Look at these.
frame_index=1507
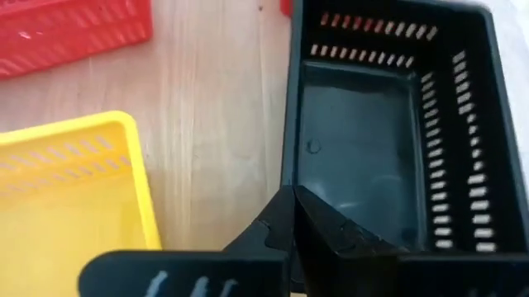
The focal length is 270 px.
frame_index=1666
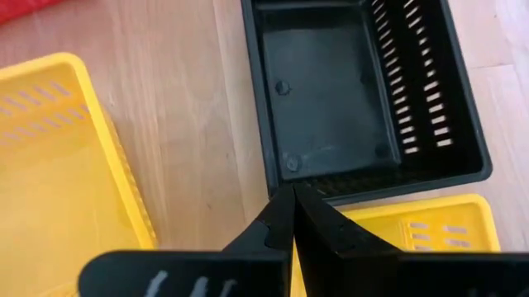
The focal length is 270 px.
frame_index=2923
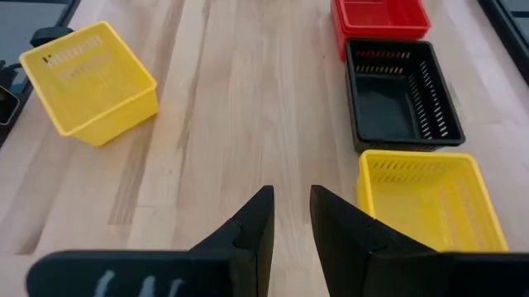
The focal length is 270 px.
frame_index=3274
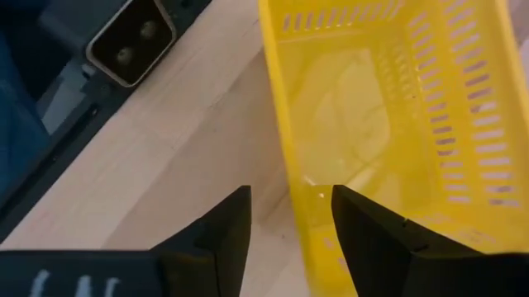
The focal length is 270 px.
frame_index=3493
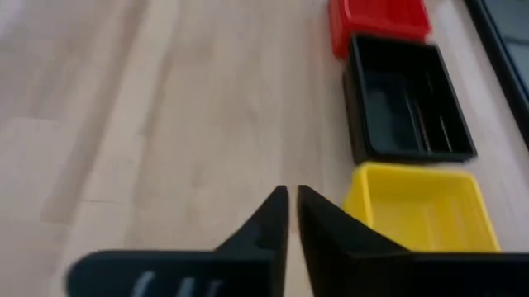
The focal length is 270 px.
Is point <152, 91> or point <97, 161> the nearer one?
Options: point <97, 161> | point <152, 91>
point <97, 161>

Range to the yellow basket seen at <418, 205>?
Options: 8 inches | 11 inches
11 inches

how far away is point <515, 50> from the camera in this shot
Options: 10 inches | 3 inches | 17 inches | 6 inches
17 inches

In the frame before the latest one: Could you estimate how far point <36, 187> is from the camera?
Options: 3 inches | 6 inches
6 inches

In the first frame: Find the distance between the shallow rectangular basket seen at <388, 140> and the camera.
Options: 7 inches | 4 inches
7 inches

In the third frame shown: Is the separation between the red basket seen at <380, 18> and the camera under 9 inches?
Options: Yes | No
No

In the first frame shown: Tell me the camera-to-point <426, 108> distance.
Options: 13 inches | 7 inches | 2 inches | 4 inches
7 inches

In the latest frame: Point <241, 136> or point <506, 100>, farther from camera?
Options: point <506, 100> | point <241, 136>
point <506, 100>

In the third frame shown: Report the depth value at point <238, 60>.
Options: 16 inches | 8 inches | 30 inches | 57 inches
16 inches

